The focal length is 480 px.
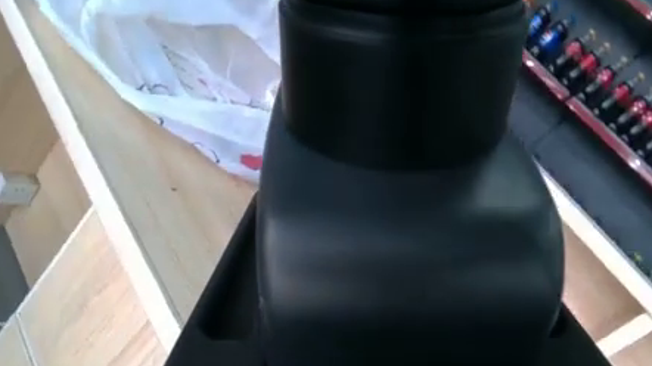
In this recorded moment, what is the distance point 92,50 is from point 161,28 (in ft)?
0.476

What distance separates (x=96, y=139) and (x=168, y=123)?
0.058m

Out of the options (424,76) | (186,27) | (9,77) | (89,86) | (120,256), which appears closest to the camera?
(424,76)

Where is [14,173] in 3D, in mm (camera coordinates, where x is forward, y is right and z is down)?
(1195, -759, -23)

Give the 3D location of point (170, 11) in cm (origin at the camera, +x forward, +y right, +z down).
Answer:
(54.1, -16.8, -18.6)

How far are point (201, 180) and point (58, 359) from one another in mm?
171

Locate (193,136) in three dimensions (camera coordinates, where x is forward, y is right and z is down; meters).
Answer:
(0.411, -0.110, -0.038)

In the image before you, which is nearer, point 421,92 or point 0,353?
point 421,92

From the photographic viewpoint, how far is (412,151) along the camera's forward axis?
0.208 feet

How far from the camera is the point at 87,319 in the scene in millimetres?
271

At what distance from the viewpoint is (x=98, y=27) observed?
1.440 feet

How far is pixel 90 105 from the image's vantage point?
14.81 inches

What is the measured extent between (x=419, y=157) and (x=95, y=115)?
364 mm

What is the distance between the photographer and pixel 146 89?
0.440 metres

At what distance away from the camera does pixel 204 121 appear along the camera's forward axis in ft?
1.357

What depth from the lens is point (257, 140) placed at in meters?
0.444

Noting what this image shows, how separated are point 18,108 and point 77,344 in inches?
39.51

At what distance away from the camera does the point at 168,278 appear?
0.309m

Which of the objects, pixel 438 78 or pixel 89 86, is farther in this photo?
pixel 89 86

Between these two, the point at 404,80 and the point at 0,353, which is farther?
the point at 0,353

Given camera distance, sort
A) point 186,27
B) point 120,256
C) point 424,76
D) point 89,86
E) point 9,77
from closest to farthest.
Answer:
1. point 424,76
2. point 120,256
3. point 89,86
4. point 186,27
5. point 9,77

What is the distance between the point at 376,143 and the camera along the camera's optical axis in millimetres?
64

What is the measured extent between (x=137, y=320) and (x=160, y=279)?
3.2 cm
